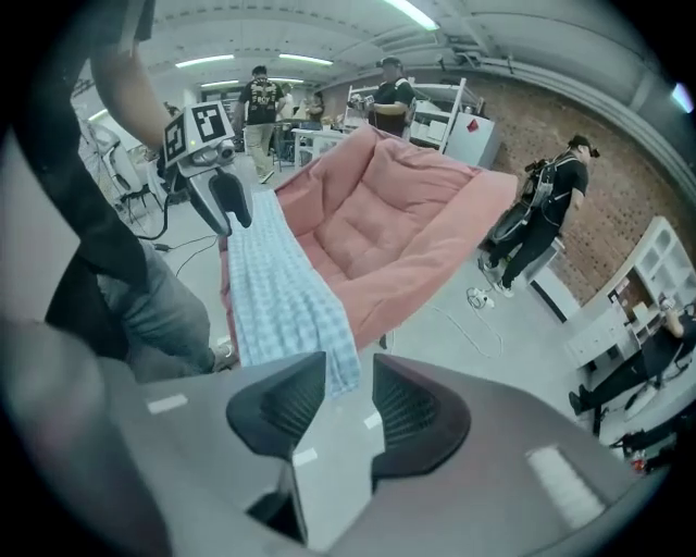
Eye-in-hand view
what is distance of the spot at (447, 187) to the camera
Give it in cm. Roughly is fine. Around 40 cm.
Guess how far the spot at (271, 171) is from the lens. Give it in cm. Roughly is fine. Around 253 cm.
The spot at (362, 145) or the spot at (204, 271): which one is nearer the camera? The spot at (362, 145).
Which is the more distant of the spot at (492, 282) and the spot at (477, 183)? The spot at (492, 282).
I'd like to know the distance between the spot at (362, 145) and the spot at (477, 183). Give it in cm. Roughly is fine. Around 45 cm.
Find out if the spot at (482, 285) is farther than 100 cm from the camera
Answer yes or no. Yes.
